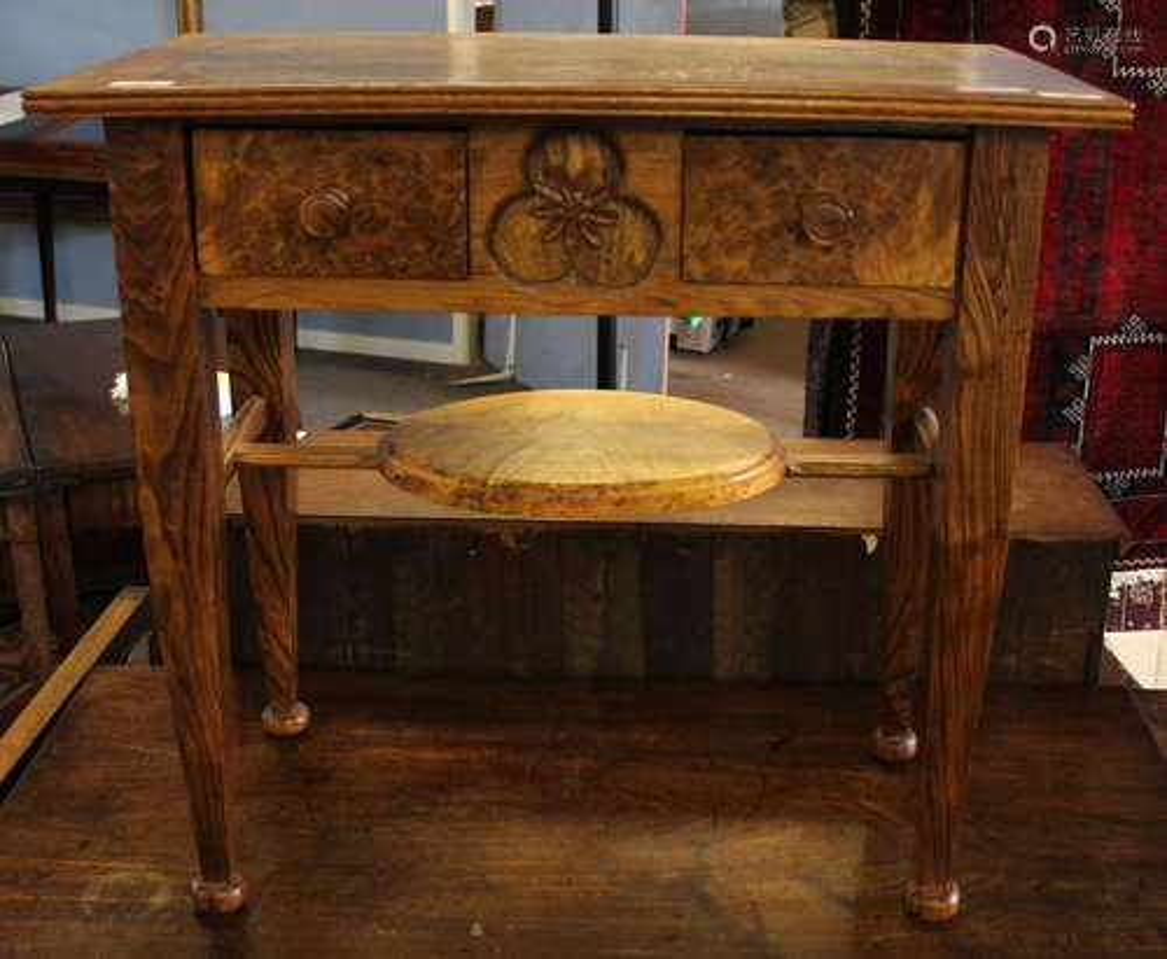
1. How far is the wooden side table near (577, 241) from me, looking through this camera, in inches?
about 60.7in
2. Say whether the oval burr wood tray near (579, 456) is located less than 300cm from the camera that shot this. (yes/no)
yes
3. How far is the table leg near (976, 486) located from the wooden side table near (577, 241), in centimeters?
about 38.7cm
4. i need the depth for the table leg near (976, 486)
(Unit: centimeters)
about 160.3cm
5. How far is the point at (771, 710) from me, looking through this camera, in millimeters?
about 2073mm
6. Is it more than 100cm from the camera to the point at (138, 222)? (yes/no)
yes
